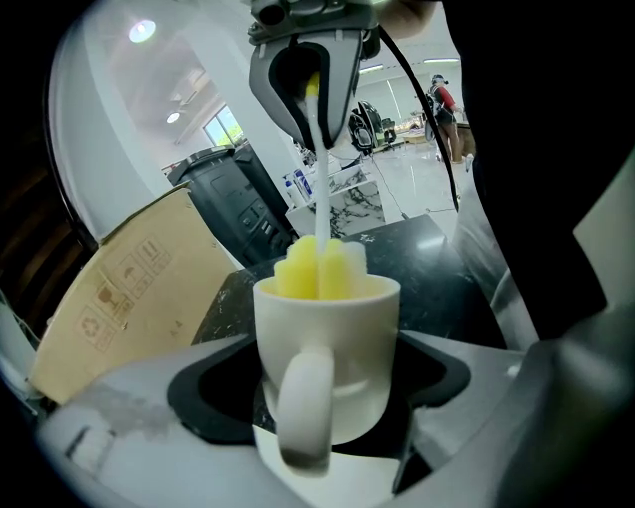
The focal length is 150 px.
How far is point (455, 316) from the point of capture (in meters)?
0.102

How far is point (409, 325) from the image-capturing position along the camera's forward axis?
0.392 ft

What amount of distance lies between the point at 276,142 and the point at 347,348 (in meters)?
1.213

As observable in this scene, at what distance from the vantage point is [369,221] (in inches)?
26.04

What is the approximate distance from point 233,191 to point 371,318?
102.5cm

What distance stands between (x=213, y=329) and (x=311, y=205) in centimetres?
60.1

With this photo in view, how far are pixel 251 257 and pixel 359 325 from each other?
934 mm

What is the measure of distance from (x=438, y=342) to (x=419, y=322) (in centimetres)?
5.7

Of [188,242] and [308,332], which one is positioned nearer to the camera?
[308,332]

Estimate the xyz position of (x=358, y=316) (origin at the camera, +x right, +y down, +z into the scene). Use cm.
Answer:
(1.8, 2.7, 6.1)

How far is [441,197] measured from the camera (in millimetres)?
1300

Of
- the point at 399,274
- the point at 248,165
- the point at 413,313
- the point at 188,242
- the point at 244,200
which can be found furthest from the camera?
the point at 248,165

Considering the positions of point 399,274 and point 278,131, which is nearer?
point 399,274

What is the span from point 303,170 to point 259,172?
378 mm

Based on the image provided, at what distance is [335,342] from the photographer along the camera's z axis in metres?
0.060

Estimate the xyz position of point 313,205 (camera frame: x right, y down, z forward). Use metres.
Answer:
(-0.019, -0.225, 0.682)

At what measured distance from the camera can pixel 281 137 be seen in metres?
0.880

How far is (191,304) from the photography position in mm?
277

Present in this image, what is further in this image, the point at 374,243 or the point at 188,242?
the point at 188,242

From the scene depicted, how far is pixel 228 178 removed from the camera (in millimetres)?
813

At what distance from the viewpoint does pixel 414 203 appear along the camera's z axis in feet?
4.659

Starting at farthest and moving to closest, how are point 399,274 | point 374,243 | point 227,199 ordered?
1. point 227,199
2. point 374,243
3. point 399,274

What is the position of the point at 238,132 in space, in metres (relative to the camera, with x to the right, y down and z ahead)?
(-2.386, -3.664, 3.574)
